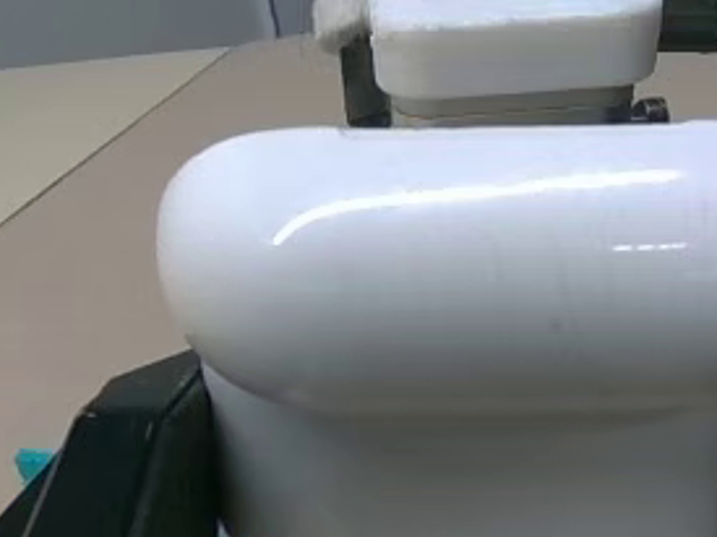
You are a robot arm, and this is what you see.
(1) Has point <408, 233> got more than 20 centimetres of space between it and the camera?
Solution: Nope.
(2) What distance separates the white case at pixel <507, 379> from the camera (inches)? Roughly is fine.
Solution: About 3 inches.
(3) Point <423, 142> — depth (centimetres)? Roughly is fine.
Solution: About 8 centimetres.
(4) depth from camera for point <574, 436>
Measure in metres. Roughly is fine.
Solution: About 0.08 metres.
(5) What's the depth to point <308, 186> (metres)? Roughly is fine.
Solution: About 0.07 metres.
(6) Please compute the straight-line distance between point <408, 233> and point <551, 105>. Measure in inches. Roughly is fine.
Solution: About 3 inches.
